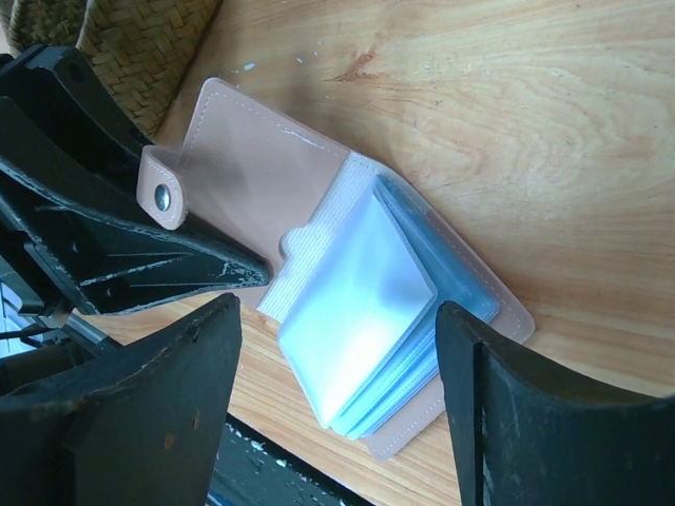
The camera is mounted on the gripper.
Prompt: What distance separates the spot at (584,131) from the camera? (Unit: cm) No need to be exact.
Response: Around 14 centimetres.

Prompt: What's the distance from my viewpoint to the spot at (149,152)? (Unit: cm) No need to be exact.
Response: Around 17 centimetres.

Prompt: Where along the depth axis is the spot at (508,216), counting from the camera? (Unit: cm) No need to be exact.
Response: Around 16 centimetres.

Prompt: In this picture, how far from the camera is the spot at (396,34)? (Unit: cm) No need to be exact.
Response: Around 17 centimetres.

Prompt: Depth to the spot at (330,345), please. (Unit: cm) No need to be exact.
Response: Around 19 centimetres.

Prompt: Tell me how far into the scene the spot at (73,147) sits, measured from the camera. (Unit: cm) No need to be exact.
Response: Around 19 centimetres.

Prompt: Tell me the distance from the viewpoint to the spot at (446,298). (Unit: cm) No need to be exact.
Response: Around 15 centimetres.

